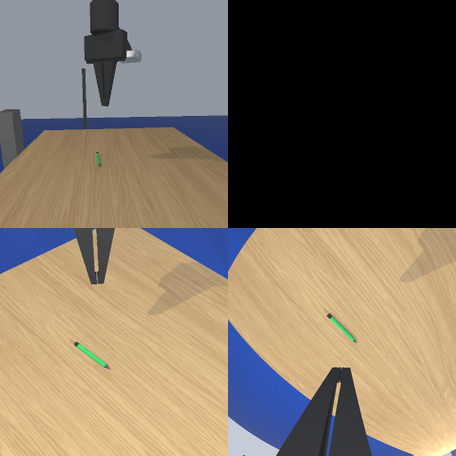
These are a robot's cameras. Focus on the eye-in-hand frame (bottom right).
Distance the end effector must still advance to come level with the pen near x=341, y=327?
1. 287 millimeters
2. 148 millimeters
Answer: 2. 148 millimeters
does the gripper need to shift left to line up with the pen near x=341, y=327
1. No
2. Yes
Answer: 2. Yes
